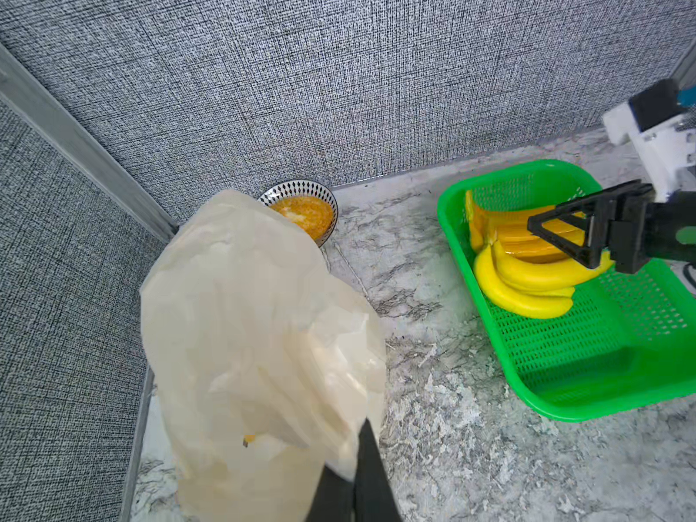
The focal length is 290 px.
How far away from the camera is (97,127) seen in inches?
21.27

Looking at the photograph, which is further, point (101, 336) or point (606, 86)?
point (606, 86)

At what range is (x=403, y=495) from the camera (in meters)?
0.397

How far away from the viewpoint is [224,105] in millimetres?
542

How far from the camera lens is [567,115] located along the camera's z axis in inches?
26.00

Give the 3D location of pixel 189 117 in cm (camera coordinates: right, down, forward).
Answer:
(-29.6, -25.0, 54.9)

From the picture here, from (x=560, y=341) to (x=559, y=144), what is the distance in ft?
1.417

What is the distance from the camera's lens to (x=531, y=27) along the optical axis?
515 millimetres

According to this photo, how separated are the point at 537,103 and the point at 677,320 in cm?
45.9

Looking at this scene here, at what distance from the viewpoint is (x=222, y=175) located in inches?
25.87

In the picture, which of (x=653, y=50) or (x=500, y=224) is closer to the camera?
(x=500, y=224)

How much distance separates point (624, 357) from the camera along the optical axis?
1.443 feet

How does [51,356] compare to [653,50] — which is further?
[653,50]

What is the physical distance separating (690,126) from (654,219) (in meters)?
0.087

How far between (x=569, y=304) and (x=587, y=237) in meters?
0.210

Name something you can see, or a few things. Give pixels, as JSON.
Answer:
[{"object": "plastic bag", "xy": [246, 316]}]

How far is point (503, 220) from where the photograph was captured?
0.515 m

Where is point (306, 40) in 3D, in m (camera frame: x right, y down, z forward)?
(-0.067, -0.339, 0.484)
